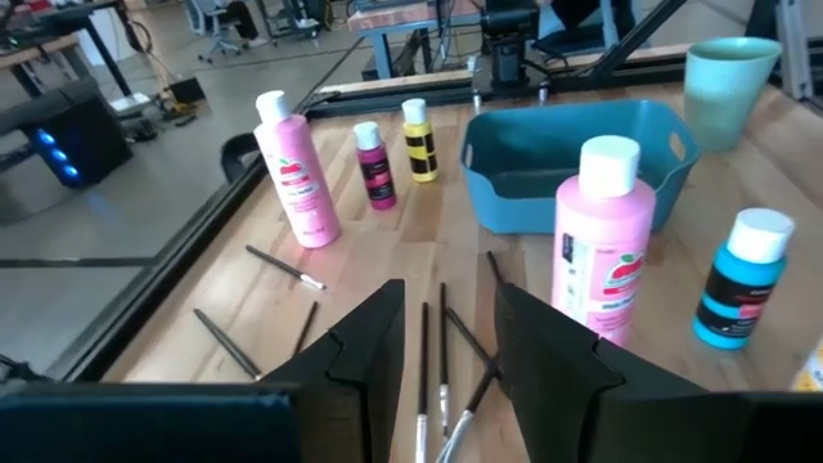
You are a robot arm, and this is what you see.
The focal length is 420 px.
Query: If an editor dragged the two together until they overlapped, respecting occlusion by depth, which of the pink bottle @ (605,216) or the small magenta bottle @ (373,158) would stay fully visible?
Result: The pink bottle.
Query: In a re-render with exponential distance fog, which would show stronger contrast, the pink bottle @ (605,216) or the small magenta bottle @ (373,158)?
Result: The pink bottle.
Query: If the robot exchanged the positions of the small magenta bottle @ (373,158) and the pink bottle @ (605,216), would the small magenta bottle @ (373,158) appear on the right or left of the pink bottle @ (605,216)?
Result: Right.
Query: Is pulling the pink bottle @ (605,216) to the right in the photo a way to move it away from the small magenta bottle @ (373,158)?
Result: Yes.
